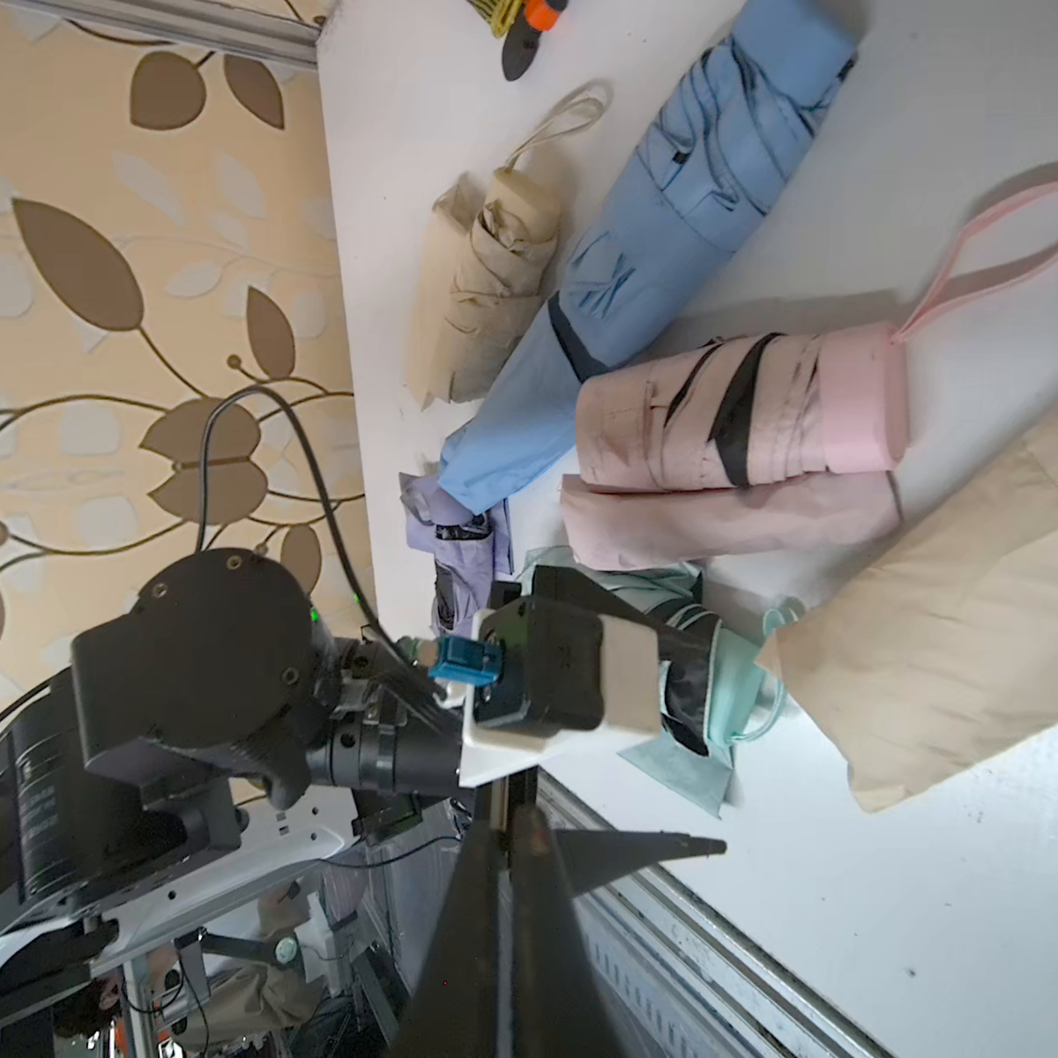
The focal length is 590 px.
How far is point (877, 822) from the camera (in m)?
0.28
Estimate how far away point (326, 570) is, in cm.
87.4
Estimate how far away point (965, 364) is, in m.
0.22
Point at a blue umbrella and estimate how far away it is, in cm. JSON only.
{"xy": [726, 141], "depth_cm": 25.2}
